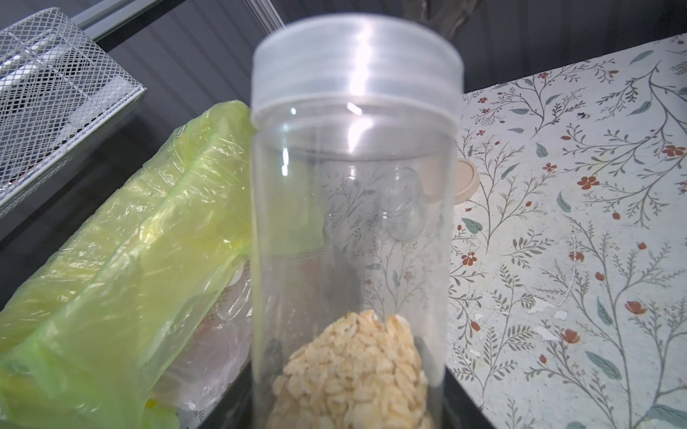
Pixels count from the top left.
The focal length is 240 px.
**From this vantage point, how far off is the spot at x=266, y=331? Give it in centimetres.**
6.4 centimetres

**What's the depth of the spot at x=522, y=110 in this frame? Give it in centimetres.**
41.4 centimetres

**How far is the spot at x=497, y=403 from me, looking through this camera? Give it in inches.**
9.0 inches

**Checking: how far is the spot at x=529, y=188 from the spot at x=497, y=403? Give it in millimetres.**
251 millimetres

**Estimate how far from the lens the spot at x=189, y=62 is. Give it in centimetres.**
50.1 centimetres

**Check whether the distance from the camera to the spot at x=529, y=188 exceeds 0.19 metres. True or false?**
True

